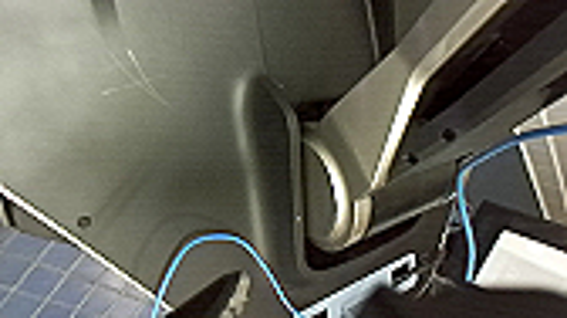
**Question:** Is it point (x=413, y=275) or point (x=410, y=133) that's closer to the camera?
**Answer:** It's point (x=410, y=133).

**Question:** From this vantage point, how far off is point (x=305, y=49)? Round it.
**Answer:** 35cm or so.

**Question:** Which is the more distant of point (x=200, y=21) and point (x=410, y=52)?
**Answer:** Point (x=200, y=21) is more distant.

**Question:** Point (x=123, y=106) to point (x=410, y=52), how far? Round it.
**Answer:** Around 22cm, point to point.

